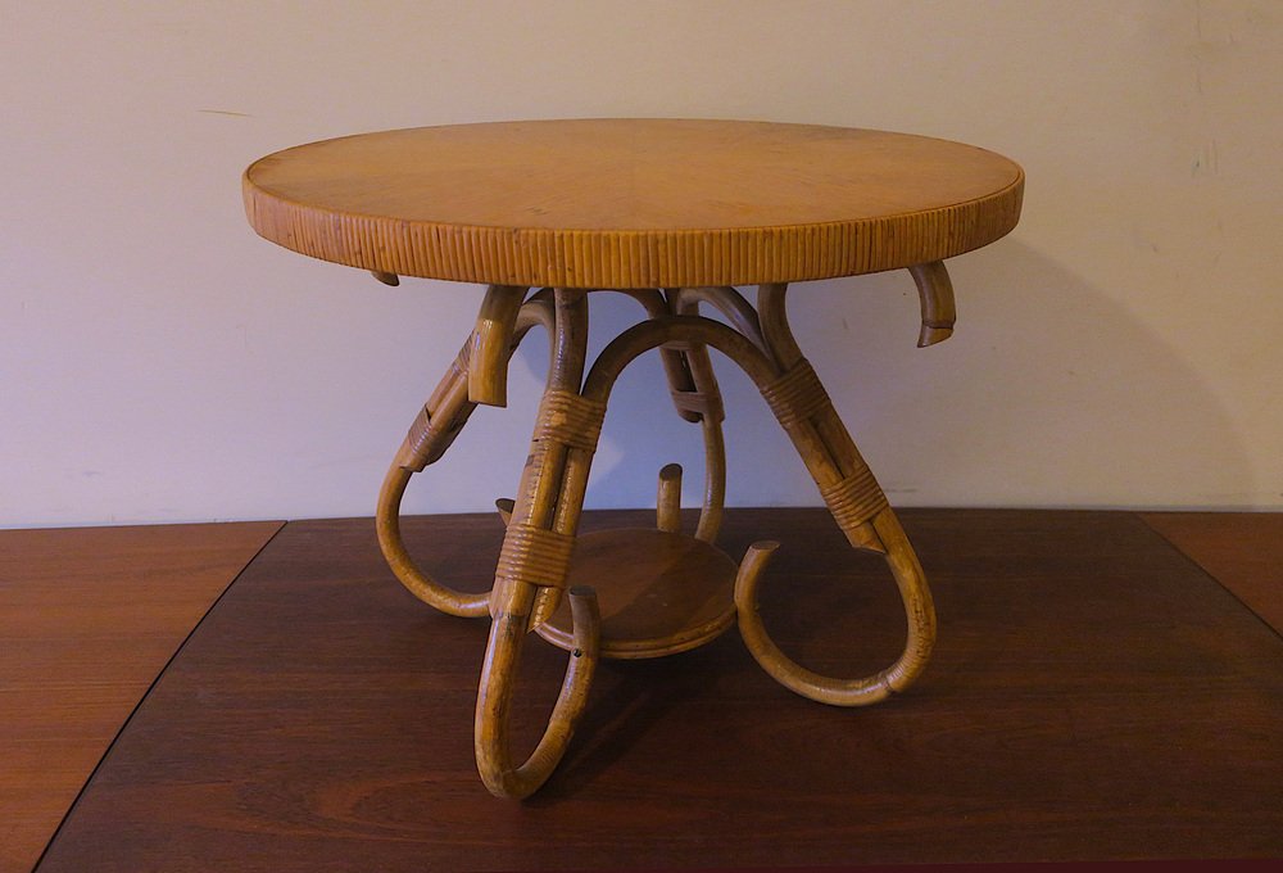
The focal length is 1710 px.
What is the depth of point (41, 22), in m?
1.602
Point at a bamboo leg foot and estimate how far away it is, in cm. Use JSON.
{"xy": [502, 700], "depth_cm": 125.4}
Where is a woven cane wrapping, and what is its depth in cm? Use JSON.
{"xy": [535, 556], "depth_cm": 124.7}
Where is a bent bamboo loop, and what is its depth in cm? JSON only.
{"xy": [823, 467], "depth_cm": 131.0}
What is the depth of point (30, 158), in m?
1.650
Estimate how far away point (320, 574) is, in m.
1.671
